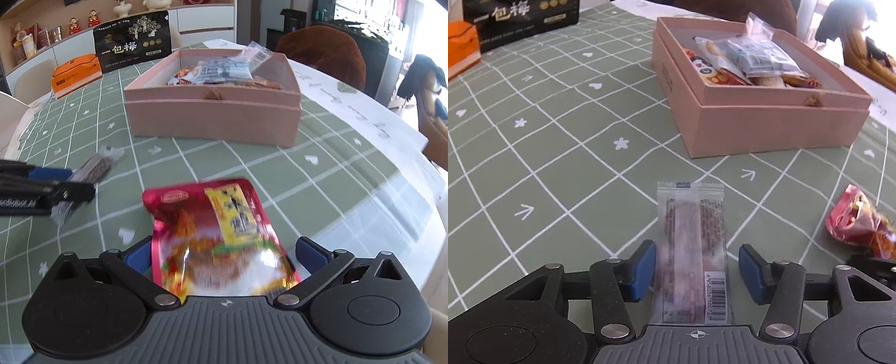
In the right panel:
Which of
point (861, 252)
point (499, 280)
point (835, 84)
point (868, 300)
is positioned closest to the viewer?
point (868, 300)

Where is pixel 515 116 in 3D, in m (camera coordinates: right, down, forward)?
(-0.165, -0.068, 0.255)

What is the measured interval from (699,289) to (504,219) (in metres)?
0.143

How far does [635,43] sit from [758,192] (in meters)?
0.330

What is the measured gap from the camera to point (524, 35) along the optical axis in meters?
0.424

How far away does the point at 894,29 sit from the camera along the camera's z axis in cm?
279.3

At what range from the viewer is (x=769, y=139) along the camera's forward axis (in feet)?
0.780

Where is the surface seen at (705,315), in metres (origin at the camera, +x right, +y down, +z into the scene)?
(0.015, 0.066, 0.126)

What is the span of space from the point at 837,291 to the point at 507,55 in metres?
0.499

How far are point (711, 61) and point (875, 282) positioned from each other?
273 mm

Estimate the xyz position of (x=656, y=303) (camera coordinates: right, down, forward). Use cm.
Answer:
(-0.9, 6.2, 13.4)

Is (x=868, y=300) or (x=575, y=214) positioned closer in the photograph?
(x=868, y=300)

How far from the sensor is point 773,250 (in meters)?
0.178

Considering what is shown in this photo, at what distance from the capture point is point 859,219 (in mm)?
165

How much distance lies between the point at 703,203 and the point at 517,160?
0.532ft

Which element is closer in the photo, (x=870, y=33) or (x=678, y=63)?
(x=678, y=63)

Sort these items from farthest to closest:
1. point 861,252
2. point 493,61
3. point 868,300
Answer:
point 493,61
point 861,252
point 868,300

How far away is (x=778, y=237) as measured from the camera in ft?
0.608

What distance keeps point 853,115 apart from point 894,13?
4.782m

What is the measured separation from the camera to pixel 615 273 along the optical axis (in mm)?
96

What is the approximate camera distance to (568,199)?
0.193 m

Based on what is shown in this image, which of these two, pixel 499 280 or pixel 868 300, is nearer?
pixel 868 300

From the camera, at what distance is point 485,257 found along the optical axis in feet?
0.500
